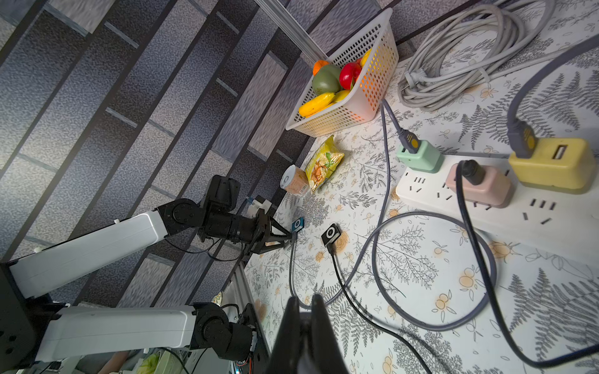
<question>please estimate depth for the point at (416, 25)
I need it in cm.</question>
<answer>About 50.1 cm.</answer>
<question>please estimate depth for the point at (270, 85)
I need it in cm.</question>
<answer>About 72.0 cm.</answer>
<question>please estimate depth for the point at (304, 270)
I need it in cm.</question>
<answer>About 46.8 cm.</answer>
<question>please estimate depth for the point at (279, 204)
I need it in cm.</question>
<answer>About 80.1 cm.</answer>
